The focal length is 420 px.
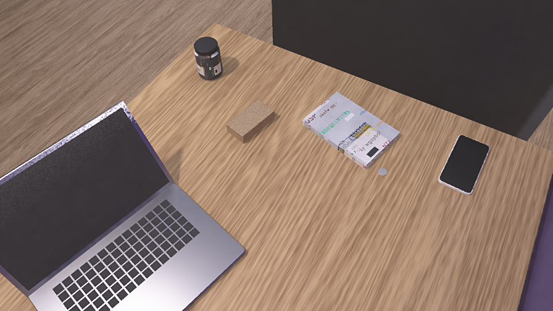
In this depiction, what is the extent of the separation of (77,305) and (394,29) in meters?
1.166

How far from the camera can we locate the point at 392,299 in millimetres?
773

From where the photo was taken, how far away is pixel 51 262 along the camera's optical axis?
2.580 ft

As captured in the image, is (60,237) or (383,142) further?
(383,142)

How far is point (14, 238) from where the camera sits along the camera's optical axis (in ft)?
2.418

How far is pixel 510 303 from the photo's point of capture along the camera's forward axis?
2.513 ft

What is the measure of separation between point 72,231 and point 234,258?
31.0 centimetres

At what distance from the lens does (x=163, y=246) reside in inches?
32.56

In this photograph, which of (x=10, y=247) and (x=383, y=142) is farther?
(x=383, y=142)

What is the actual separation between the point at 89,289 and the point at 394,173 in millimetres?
662

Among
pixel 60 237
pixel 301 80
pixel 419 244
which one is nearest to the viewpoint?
pixel 60 237

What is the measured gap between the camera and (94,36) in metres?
2.554

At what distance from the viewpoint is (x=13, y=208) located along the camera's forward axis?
0.726 m

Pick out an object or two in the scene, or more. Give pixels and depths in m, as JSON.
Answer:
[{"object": "jar", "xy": [208, 58], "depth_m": 1.047}, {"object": "box", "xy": [250, 121], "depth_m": 0.992}, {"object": "phone", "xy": [464, 165], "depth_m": 0.935}, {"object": "laptop", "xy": [107, 226], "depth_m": 0.840}]

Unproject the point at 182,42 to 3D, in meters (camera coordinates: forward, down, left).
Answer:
(2.506, -0.670, 0.560)

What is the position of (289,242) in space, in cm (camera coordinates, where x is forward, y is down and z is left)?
(84.2, 17.5, -2.5)

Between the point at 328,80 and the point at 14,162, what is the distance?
167.0 cm

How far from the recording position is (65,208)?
78.1cm
